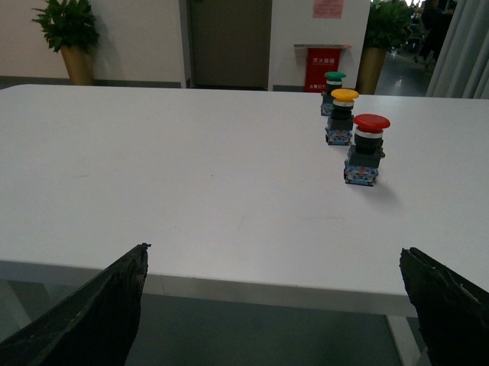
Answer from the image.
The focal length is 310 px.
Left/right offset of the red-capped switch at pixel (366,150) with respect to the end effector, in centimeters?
Right: 12.4 centimeters.
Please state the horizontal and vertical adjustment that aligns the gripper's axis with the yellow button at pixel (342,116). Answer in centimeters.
Right: 13.1 centimeters; down: 6.1 centimeters.
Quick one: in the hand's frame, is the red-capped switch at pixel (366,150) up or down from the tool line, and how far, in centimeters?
Down: 6.2 centimeters.
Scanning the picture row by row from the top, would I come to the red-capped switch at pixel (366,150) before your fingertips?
Yep.
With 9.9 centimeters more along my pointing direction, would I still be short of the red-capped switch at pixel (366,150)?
Yep.
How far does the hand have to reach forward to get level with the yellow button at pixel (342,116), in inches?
13.9 inches.
